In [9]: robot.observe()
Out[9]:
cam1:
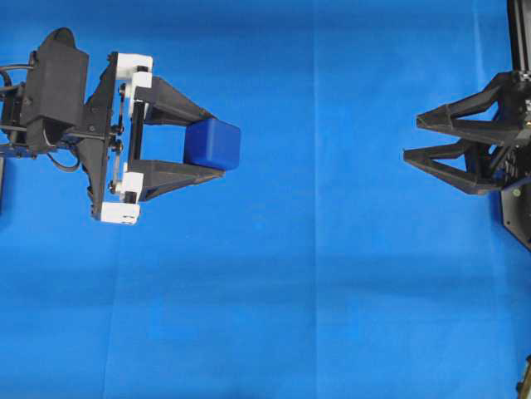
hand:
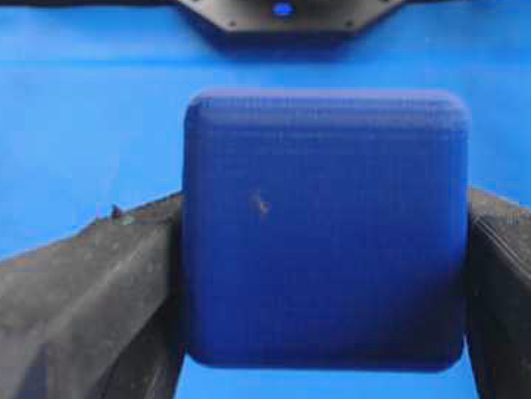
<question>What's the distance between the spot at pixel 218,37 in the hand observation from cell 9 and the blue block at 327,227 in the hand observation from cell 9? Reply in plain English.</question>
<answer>A string stretched from the spot at pixel 218,37 in the hand observation from cell 9 to the blue block at 327,227 in the hand observation from cell 9 would measure 0.495 m.</answer>
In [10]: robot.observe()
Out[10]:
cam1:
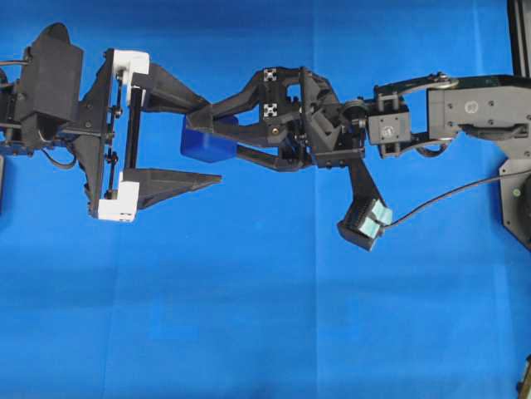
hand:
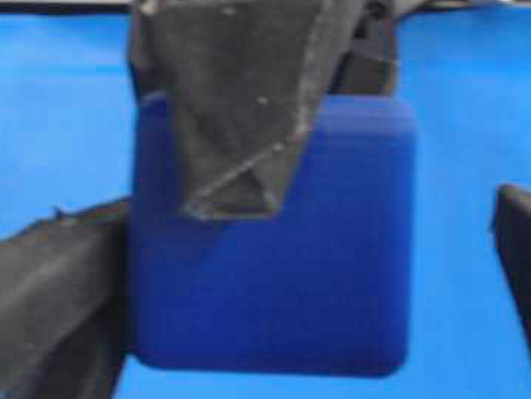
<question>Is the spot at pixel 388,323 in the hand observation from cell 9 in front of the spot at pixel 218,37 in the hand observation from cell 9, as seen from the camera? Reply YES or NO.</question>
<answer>YES</answer>
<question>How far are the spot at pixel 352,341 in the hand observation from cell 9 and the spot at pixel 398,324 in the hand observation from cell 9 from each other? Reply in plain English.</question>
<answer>Taking depth into account, the spot at pixel 352,341 in the hand observation from cell 9 and the spot at pixel 398,324 in the hand observation from cell 9 are 0.007 m apart.</answer>
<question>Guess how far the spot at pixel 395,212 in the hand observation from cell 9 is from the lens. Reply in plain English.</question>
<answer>The depth of the spot at pixel 395,212 in the hand observation from cell 9 is 0.137 m.</answer>
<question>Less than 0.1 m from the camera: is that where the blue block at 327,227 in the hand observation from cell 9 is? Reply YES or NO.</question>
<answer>NO</answer>
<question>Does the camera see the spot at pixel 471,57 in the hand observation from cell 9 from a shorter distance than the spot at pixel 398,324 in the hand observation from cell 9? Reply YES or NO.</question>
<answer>NO</answer>
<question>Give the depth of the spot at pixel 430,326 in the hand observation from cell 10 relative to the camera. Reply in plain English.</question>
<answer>The spot at pixel 430,326 in the hand observation from cell 10 lies at roughly 0.478 m from the camera.</answer>
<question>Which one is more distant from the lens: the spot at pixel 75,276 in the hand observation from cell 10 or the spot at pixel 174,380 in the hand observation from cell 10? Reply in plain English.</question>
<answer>Checking the spot at pixel 75,276 in the hand observation from cell 10 against the spot at pixel 174,380 in the hand observation from cell 10, the farther from the camera turns out to be the spot at pixel 174,380 in the hand observation from cell 10.</answer>
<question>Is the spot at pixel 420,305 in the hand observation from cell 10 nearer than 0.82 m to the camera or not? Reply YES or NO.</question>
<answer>YES</answer>
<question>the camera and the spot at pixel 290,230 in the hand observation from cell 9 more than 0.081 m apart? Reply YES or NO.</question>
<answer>YES</answer>
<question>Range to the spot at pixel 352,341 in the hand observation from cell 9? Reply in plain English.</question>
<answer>The camera is separated from the spot at pixel 352,341 in the hand observation from cell 9 by 0.139 m.</answer>
